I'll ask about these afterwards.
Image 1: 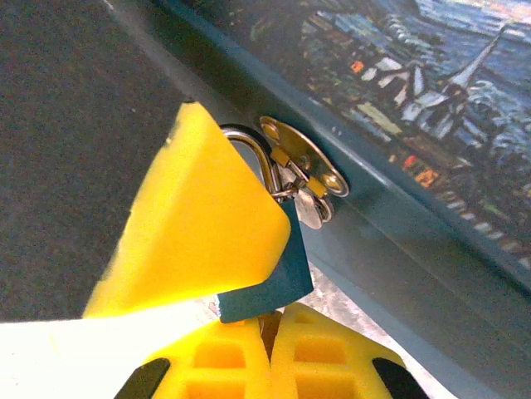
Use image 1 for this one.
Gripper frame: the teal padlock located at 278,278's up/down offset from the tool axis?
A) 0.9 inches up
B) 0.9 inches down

A

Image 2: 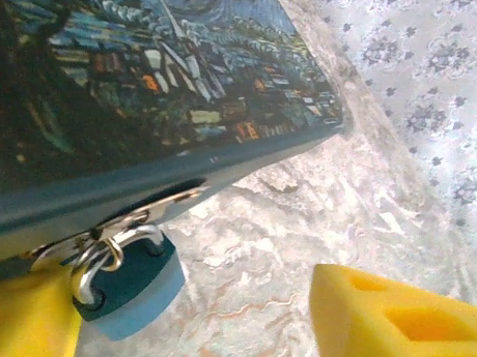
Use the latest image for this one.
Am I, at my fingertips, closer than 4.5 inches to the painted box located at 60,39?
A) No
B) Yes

B

